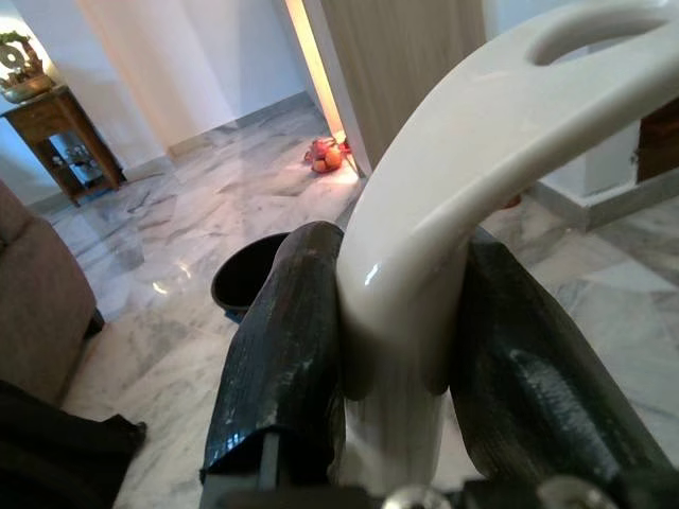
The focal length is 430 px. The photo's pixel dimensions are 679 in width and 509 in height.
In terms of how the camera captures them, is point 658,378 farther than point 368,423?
Yes

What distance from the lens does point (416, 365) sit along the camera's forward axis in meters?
0.068

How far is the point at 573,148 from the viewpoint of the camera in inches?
3.19

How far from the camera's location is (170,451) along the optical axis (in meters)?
1.024

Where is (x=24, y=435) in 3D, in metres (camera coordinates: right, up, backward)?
(-0.657, -0.391, -0.898)

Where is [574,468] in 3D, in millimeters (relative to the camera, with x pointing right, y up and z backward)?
(42, -39, -77)

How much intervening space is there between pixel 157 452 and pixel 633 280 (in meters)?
1.187

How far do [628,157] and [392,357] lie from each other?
1239 millimetres

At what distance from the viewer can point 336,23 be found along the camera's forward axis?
1172 mm

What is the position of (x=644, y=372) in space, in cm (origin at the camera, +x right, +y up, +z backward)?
(59.2, -24.5, -84.3)

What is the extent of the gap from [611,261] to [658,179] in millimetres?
266

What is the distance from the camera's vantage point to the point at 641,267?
3.306 feet

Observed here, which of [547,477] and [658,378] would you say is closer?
[547,477]

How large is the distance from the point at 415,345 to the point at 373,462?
1.45 inches

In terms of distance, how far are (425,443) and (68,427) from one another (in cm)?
113.5

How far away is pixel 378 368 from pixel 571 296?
42.53 inches

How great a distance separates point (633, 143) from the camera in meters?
1.042

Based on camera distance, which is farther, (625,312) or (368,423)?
(625,312)

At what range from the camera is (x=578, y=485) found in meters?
0.076

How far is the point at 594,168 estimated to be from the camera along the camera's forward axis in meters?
1.062

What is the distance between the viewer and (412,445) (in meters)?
0.086
